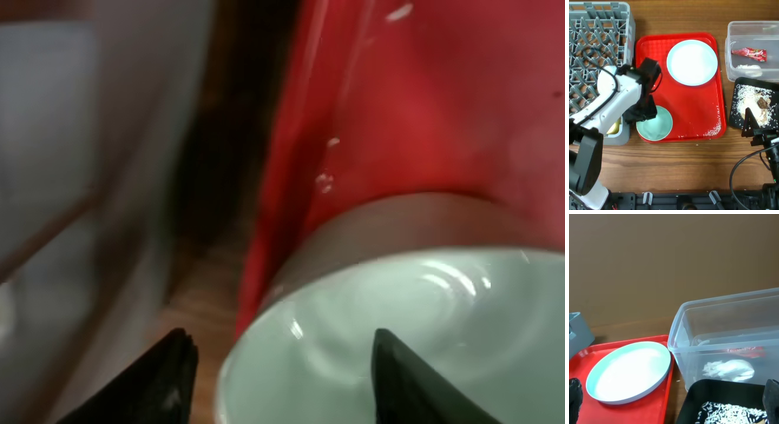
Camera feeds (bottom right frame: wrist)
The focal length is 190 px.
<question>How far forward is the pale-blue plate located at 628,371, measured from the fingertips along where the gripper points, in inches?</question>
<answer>10.2 in</answer>
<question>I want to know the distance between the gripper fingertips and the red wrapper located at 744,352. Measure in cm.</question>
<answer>18.7 cm</answer>
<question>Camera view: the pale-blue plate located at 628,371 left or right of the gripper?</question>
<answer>Left</answer>
